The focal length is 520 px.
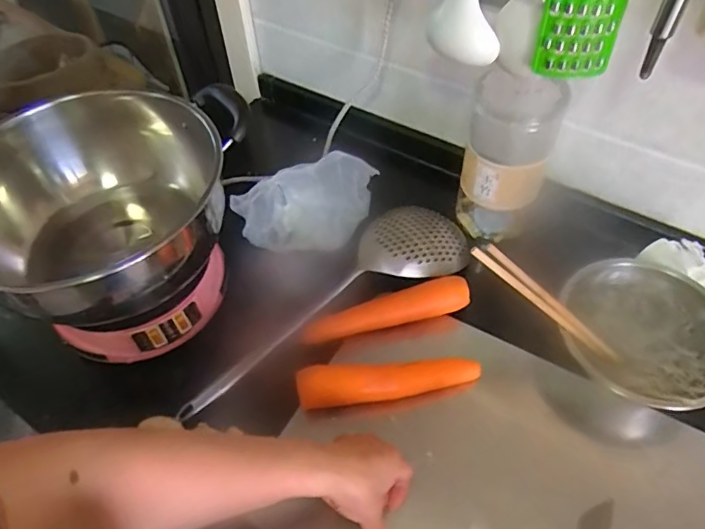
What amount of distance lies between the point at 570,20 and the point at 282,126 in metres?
0.544

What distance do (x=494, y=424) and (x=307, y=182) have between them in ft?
1.179

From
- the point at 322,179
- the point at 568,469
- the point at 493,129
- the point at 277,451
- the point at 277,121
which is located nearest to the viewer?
the point at 277,451

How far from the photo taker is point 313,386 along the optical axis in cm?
51.9

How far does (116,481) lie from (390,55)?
1.935ft

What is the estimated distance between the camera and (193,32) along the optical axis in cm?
85.6

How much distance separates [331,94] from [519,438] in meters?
0.560

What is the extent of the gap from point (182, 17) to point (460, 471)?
759 millimetres

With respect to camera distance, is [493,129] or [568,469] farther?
[493,129]

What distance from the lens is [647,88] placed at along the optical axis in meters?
0.553

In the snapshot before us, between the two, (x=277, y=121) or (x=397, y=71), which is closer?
(x=397, y=71)

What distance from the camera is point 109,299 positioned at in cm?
46.8

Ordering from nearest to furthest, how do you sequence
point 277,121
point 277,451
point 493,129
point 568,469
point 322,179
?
1. point 277,451
2. point 568,469
3. point 493,129
4. point 322,179
5. point 277,121

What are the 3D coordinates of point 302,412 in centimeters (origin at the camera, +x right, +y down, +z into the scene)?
(-5.2, 15.2, 53.7)

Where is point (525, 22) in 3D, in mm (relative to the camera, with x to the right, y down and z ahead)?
(156, -217, 469)

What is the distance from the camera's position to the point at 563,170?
65.8cm

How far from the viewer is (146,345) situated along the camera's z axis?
566mm

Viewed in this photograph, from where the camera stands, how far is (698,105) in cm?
52.9

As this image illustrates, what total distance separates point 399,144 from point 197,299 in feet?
1.223

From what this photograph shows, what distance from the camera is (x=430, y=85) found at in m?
0.693

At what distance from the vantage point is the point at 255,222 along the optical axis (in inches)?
25.68

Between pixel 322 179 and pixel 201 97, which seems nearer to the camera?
pixel 201 97

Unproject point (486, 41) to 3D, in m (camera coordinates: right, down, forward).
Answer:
(0.128, -0.214, 0.501)
